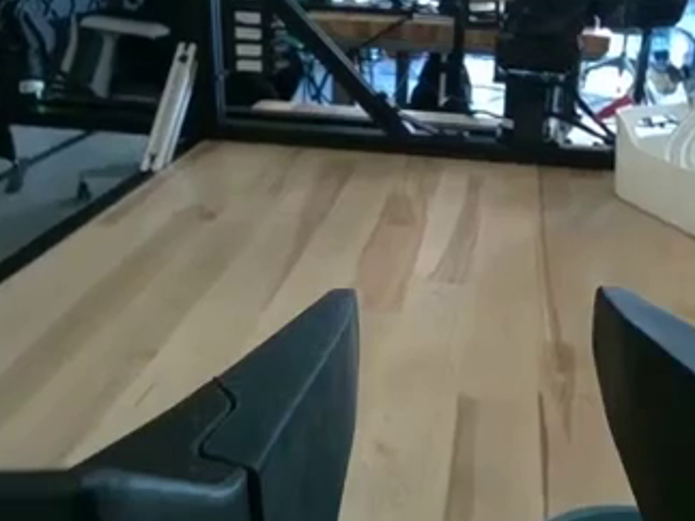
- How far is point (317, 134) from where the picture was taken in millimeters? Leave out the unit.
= 777
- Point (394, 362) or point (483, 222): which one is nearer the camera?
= point (394, 362)
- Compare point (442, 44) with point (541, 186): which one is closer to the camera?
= point (541, 186)
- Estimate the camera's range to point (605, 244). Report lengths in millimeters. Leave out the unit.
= 557
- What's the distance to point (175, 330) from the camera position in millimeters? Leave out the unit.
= 454
